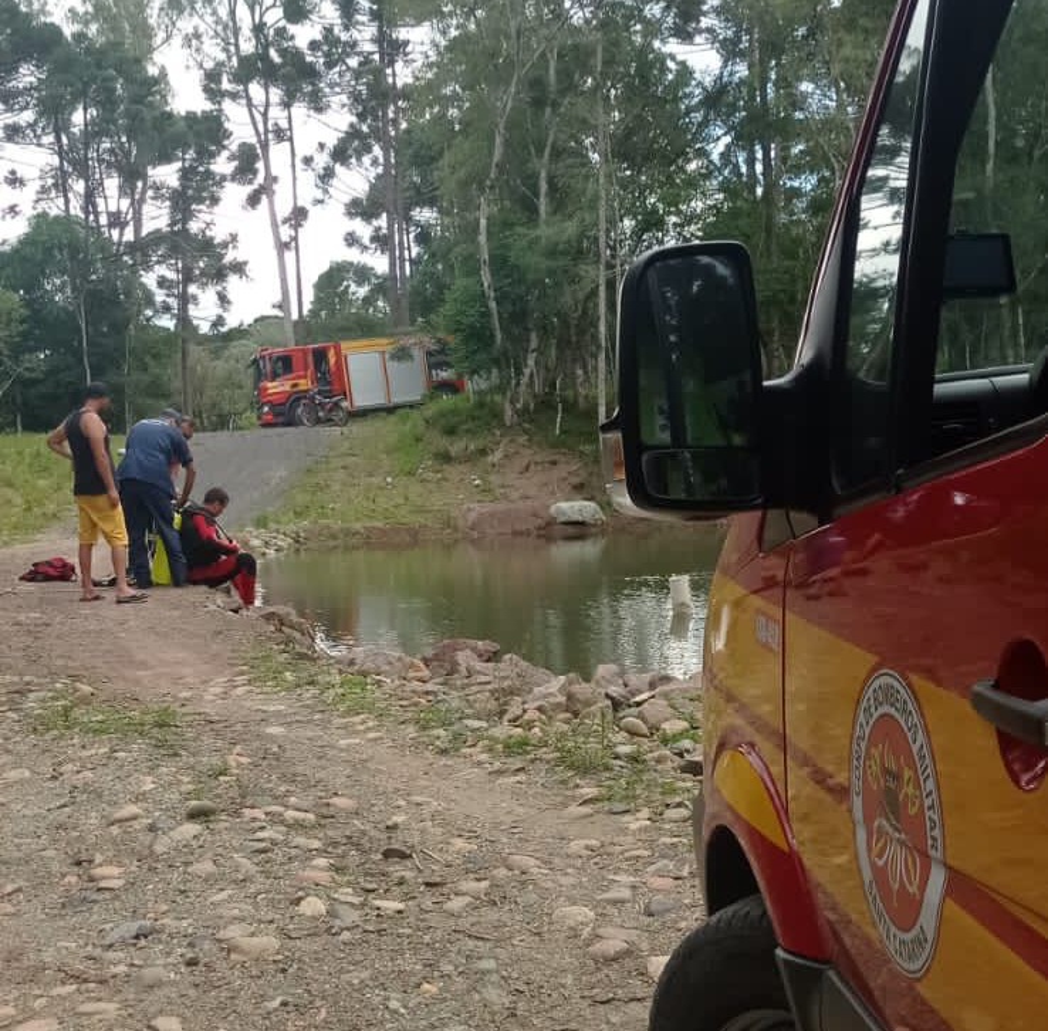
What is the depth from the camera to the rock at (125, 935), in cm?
391.2
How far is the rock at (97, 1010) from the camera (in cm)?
340.8
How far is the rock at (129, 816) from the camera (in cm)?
501.6
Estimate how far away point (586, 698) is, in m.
7.740
